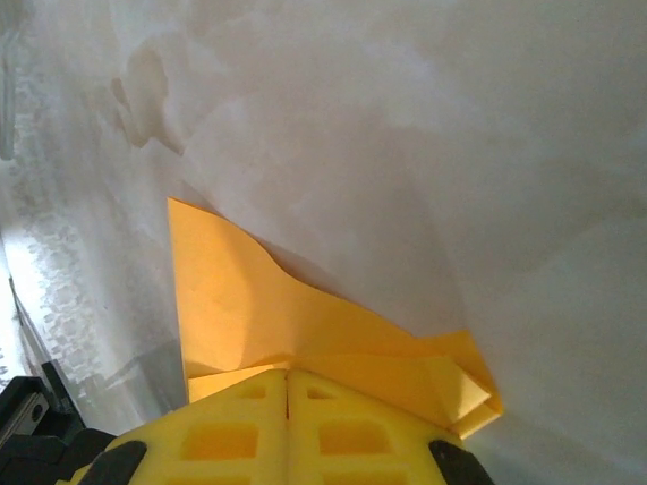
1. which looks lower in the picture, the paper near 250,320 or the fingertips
the fingertips
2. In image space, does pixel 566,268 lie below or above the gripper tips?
above
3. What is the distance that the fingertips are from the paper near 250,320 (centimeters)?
1.8 cm
